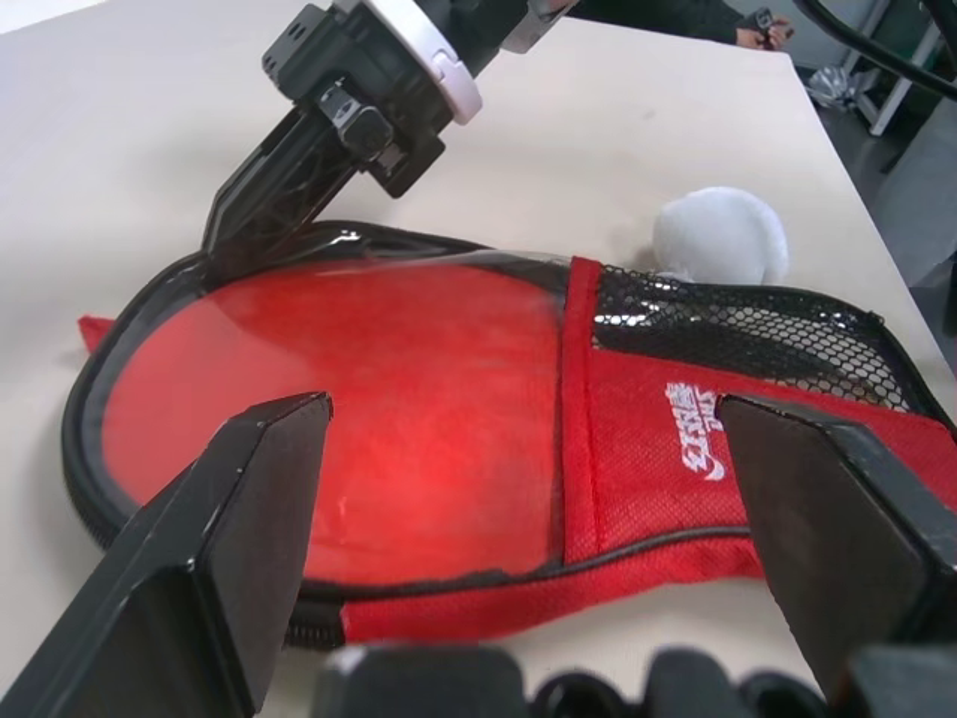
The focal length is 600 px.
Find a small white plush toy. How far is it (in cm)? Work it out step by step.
Pixel: (719, 235)
Edge pixels: (654, 235), (784, 235)
Size in the image = 784 - 654 = 130 px
True size ~ 5.4 cm
Distance from the camera = focal length * true size / size in the image = 600 * 5.4 / 130 = 24.9 cm
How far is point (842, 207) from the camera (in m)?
0.356
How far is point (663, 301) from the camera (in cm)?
22.3
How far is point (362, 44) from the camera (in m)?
0.186
